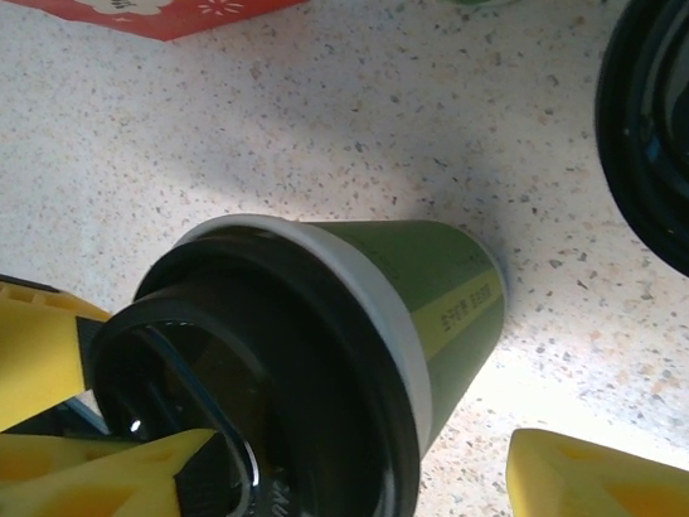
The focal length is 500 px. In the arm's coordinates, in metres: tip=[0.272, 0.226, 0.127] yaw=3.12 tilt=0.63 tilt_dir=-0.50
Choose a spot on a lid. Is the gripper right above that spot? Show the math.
Lid: at (242, 402)
Where the gripper would land: (383, 436)
Offset right in the image ~ -0.025 m
Offset up in the image ~ 0.006 m
Image right, in the arm's axes = (cos(yaw), sin(yaw)) = (cos(3.12), sin(3.12)) = (-1.000, 0.022)
Image up, in the arm's axes = (-sin(yaw), cos(yaw)) = (-0.022, -1.000)
Move = offset right * image right + offset up * image up = -0.025 * (-1.000, 0.022) + 0.006 * (-0.022, -1.000) = (0.025, -0.007) m
Goal = tip + move = (0.272, 0.226) + (0.025, -0.007) = (0.297, 0.219) m
Length of the move = sqrt(0.025**2 + (-0.007)**2) = 0.026 m
Lined up (within 0.02 m)? 0.026 >= 0.02, so no
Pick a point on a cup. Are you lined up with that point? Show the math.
Cup: at (437, 284)
Where the gripper would land: (383, 436)
Offset right in the image ~ -0.010 m (measured in the arm's xy plane; from this camera angle, the point appears right of the landing spot)
Offset up in the image ~ 0.021 m
Image right, in the arm's axes = (cos(yaw), sin(yaw)) = (cos(3.12), sin(3.12)) = (-1.000, 0.022)
Image up, in the arm's axes = (-sin(yaw), cos(yaw)) = (-0.022, -1.000)
Move = offset right * image right + offset up * image up = -0.010 * (-1.000, 0.022) + 0.021 * (-0.022, -1.000) = (0.010, -0.021) m
Goal = tip + move = (0.272, 0.226) + (0.010, -0.021) = (0.282, 0.205) m
Length of the move = sqrt(0.010**2 + (-0.021)**2) = 0.023 m
Lined up (within 0.02 m)? 0.023 >= 0.02, so no
